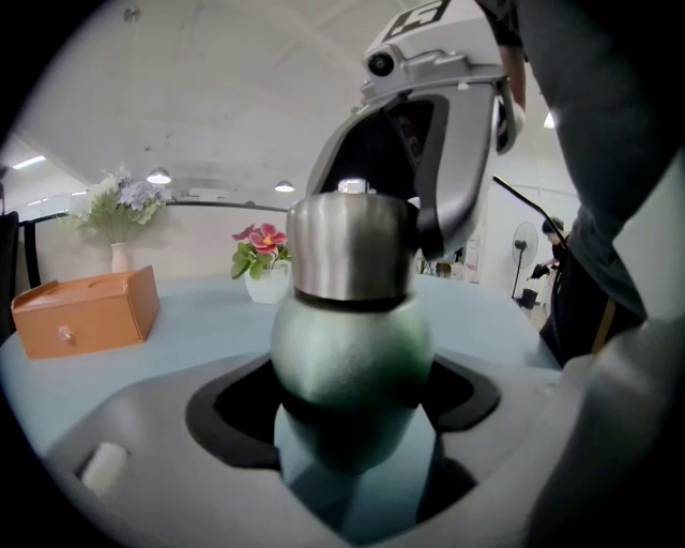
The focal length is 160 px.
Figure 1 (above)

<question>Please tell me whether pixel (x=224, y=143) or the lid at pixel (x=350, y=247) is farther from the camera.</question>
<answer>pixel (x=224, y=143)</answer>
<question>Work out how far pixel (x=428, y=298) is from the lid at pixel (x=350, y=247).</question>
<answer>approximately 0.373 metres</answer>
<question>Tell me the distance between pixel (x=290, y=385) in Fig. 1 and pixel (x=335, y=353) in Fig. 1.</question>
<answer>approximately 0.039 metres</answer>
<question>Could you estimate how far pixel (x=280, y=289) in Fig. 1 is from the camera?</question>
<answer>approximately 0.300 metres</answer>
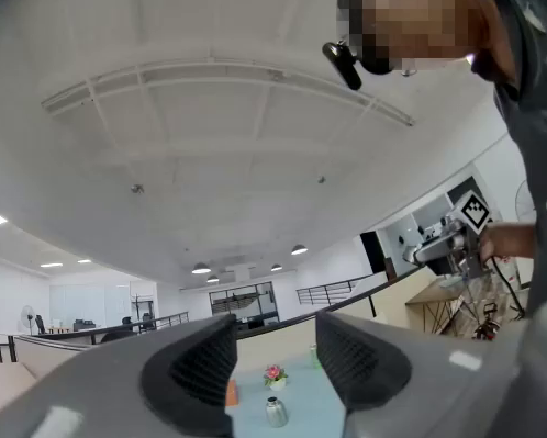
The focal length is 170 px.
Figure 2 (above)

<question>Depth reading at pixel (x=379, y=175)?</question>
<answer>approximately 3.448 metres</answer>
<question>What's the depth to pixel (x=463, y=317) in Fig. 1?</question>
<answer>approximately 0.260 metres</answer>
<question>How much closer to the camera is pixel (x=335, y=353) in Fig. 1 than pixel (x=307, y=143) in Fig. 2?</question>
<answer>2.883 metres</answer>
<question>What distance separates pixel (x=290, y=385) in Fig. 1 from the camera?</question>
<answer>approximately 0.078 metres</answer>
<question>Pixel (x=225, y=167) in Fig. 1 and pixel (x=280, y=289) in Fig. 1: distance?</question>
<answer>approximately 5.707 metres</answer>
